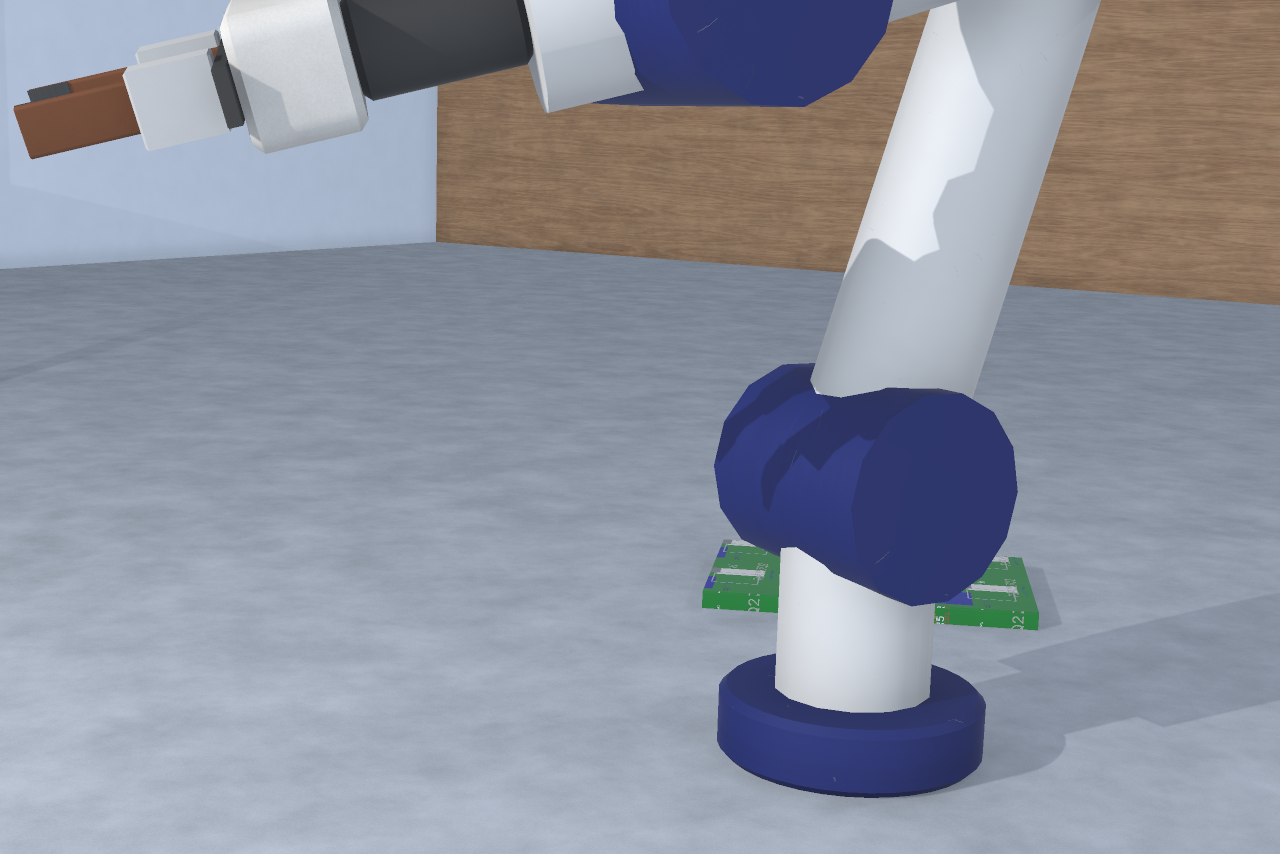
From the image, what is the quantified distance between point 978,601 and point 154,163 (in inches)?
120.67

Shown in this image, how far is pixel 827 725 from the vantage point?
84.5 centimetres

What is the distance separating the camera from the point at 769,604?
1168 mm

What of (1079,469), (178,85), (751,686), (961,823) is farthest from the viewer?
(1079,469)

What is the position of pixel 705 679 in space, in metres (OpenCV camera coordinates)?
(0.039, 0.150, 1.022)

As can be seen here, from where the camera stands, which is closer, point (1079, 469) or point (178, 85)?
point (178, 85)

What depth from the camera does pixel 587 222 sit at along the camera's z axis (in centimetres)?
444.6

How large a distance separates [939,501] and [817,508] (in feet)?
0.198

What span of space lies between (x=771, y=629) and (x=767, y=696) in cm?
24.4

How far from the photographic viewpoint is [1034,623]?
1.144 metres

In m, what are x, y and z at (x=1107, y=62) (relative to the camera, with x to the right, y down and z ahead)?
(1.002, -0.781, 3.685)

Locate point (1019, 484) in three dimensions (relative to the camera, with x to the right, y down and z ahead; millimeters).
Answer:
(359, 54, 1628)

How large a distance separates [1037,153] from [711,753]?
1.149 ft

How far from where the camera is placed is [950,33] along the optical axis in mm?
862

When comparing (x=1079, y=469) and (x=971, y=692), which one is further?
(x=1079, y=469)

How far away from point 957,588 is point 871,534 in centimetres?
6.6

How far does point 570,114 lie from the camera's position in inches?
174.45

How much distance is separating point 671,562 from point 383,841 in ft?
1.781

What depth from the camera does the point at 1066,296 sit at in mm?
3620

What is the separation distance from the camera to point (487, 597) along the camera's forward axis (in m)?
1.185

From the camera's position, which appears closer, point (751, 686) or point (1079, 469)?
point (751, 686)

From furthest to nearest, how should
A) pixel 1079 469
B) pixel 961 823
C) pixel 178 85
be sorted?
pixel 1079 469 → pixel 961 823 → pixel 178 85

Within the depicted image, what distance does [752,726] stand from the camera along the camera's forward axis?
2.835 ft
